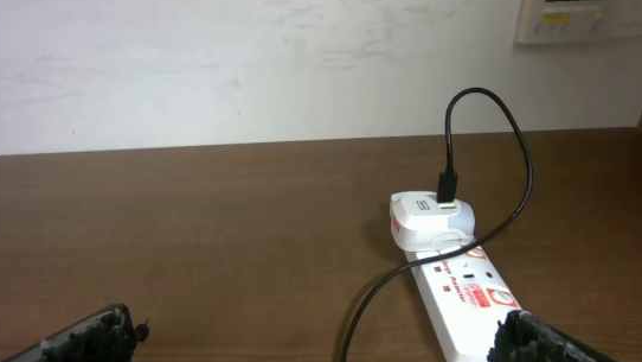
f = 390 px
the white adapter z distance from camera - 289 mm.
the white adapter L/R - Right.
